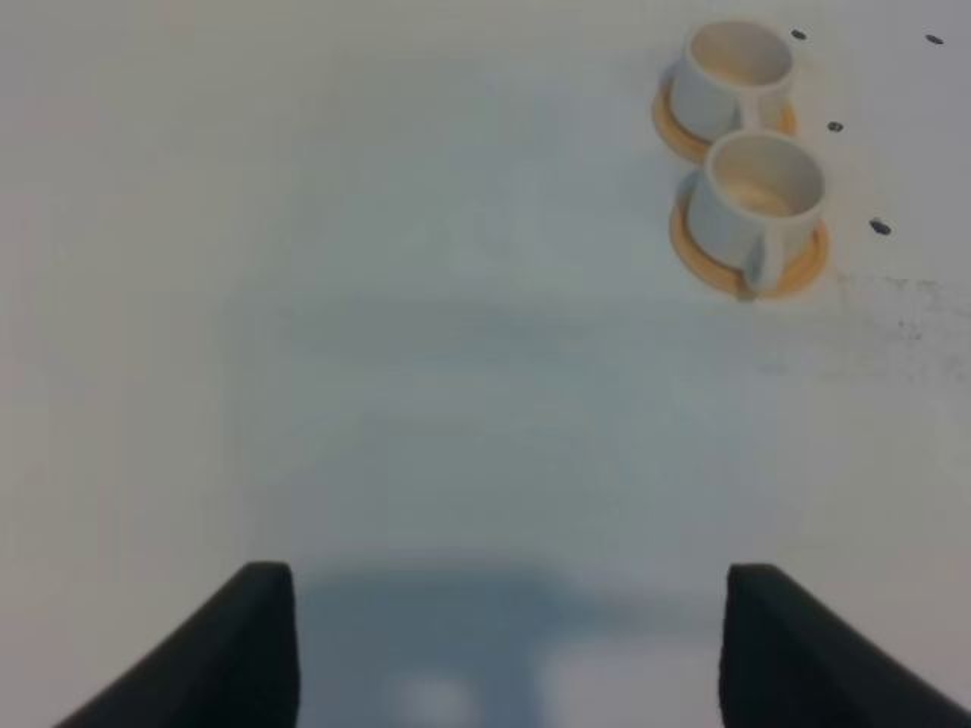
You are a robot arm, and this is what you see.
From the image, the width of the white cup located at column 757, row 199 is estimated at 0.055m.
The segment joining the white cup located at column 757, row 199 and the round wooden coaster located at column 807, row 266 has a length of 0.039m.
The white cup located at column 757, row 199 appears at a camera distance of 0.429m.
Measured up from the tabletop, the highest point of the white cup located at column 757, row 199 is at 0.042m.
